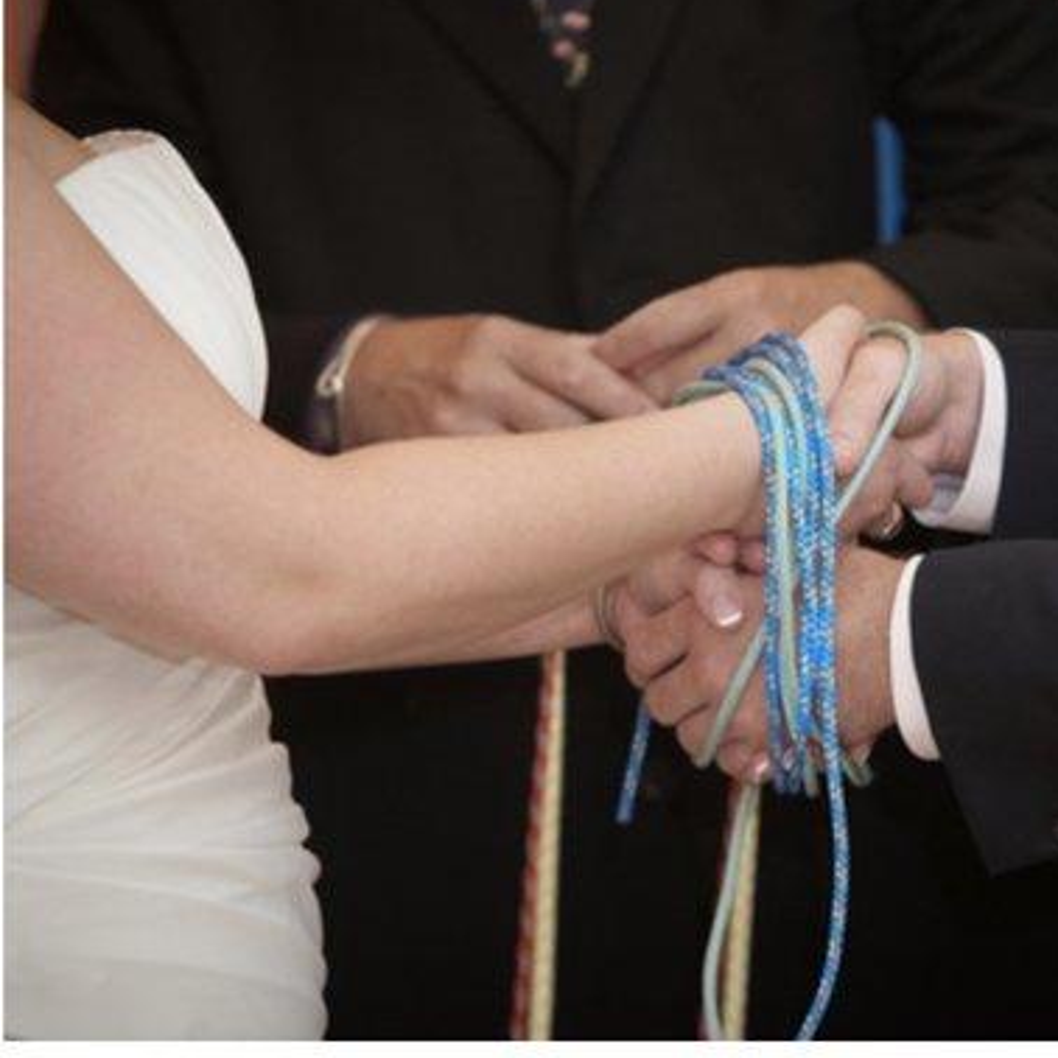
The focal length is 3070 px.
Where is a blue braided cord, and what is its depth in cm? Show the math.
Location: (793, 608)
Endpoints: (799, 345), (799, 1034)
Span in the image = 1034 - 345 = 689 px
True span ≈ 30.6 cm
Depth = focal length · true span / span in the image = 3070 · 30.6 / 689 = 136.3 cm
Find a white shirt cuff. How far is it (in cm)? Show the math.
Location: (908, 673)
Endpoints: (905, 566), (916, 757)
Span in the image = √((916 - 905)² + (757 - 566)²) = 191 px
True span ≈ 8.6 cm
Depth = focal length · true span / span in the image = 3070 · 8.6 / 191 = 138.2 cm
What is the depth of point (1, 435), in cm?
115.2
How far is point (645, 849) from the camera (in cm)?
152.3
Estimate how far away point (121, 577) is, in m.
1.19
